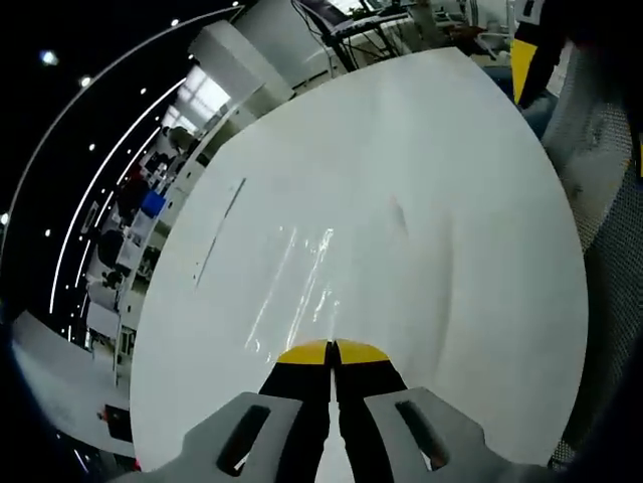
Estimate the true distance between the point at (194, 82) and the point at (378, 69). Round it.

About 586cm

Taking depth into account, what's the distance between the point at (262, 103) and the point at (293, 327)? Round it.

About 473cm

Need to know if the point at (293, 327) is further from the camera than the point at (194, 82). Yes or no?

No

